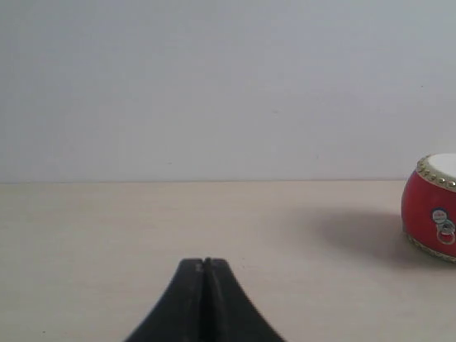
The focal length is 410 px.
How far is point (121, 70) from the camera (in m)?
0.616
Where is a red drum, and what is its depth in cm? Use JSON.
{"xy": [434, 200], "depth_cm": 47.5}
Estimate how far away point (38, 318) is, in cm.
40.2
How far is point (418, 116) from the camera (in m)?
0.672
